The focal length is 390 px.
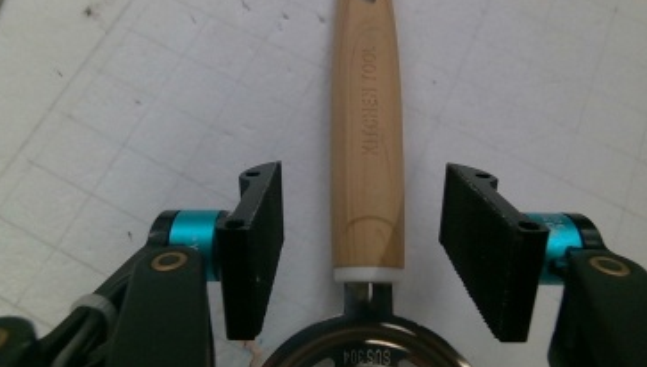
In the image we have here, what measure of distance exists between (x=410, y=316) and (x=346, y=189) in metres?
0.046

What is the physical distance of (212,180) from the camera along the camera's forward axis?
13.1 centimetres

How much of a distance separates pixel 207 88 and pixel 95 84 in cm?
4.0

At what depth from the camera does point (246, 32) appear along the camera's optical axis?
145 millimetres

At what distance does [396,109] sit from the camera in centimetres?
12.3

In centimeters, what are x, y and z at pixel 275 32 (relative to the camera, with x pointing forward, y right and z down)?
(14.5, -1.8, -5.7)

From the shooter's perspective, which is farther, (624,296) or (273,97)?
(273,97)

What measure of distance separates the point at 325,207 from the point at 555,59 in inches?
4.20

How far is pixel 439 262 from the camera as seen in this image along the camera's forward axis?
0.417 ft

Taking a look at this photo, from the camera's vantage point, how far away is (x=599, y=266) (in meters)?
0.063

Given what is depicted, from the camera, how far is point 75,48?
141mm

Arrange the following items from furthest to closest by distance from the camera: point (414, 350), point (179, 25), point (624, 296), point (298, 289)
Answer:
point (179, 25) → point (298, 289) → point (414, 350) → point (624, 296)

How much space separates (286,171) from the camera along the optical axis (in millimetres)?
133

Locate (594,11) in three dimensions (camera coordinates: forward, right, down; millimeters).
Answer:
(153, 110, -70)

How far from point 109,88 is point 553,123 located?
16.2cm

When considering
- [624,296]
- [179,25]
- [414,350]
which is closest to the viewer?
[624,296]

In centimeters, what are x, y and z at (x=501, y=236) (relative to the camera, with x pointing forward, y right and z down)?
(7.3, 3.4, 1.0)

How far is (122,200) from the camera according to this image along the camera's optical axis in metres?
0.128

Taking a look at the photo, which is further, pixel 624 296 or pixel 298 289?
pixel 298 289

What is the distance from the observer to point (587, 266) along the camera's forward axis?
0.207ft

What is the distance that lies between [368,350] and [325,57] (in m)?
0.100

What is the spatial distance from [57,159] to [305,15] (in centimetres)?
10.2
